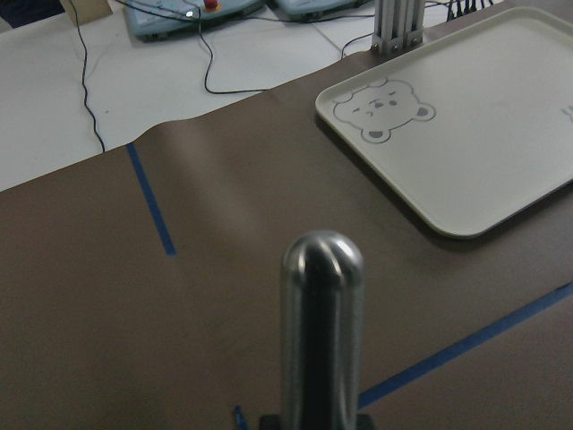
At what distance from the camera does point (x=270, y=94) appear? 22.7 in
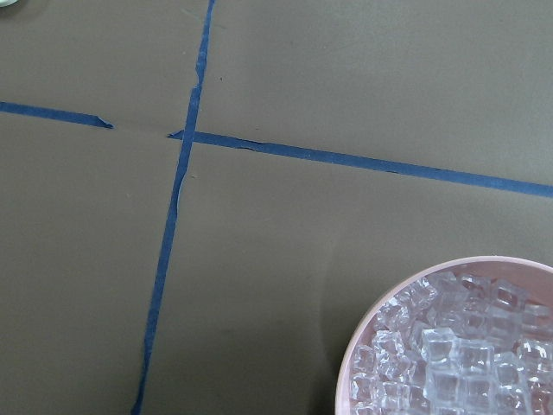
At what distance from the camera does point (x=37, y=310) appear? 14.9 in
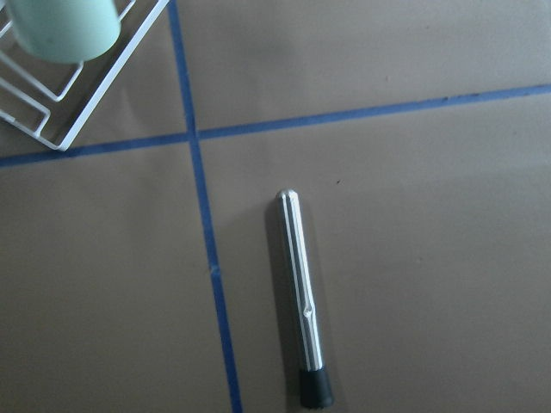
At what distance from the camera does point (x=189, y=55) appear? 15.6 in
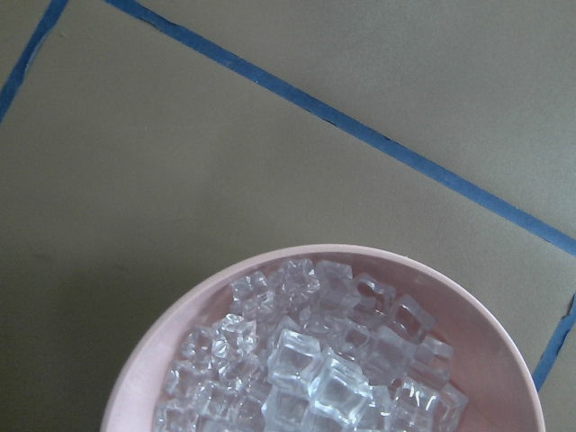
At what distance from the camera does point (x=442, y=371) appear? 9.2 in
